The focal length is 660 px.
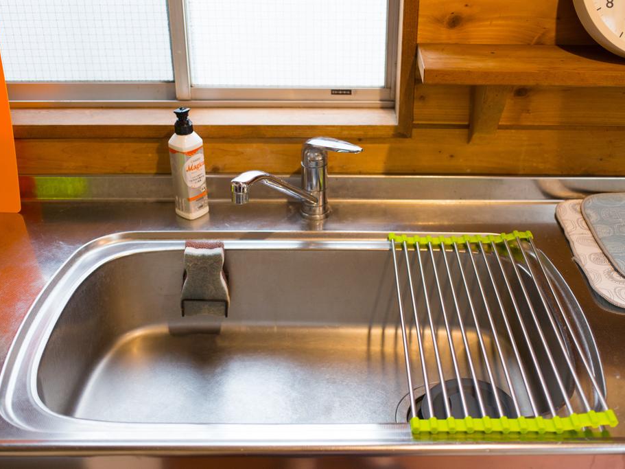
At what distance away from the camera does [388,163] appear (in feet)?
4.48

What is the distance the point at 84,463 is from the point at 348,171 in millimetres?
797

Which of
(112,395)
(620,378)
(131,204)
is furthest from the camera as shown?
(131,204)

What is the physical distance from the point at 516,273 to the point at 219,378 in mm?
557

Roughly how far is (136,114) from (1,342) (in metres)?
0.60

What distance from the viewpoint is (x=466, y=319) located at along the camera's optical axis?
50.4 inches

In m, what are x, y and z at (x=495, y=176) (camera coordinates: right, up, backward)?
(0.38, 0.12, -1.36)

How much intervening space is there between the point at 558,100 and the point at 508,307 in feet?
1.39

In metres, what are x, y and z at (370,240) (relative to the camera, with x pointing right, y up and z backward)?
(0.11, -0.01, -1.25)

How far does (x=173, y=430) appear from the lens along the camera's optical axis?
81 cm

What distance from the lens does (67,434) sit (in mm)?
801

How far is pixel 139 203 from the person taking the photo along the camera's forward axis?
138 centimetres

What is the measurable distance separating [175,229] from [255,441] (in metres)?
0.59

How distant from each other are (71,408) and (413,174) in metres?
0.79

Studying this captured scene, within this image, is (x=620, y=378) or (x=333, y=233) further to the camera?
(x=333, y=233)

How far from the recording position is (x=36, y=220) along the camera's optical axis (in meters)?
1.32

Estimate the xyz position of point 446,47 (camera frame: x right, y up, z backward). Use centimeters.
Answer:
(25, 35, -123)

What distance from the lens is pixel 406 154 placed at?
4.44 ft

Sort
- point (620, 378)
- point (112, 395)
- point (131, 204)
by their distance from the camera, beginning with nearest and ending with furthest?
point (620, 378) → point (112, 395) → point (131, 204)

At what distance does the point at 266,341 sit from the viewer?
4.22ft

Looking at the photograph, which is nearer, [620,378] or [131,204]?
[620,378]

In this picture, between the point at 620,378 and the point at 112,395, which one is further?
the point at 112,395

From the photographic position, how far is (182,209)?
4.30 ft
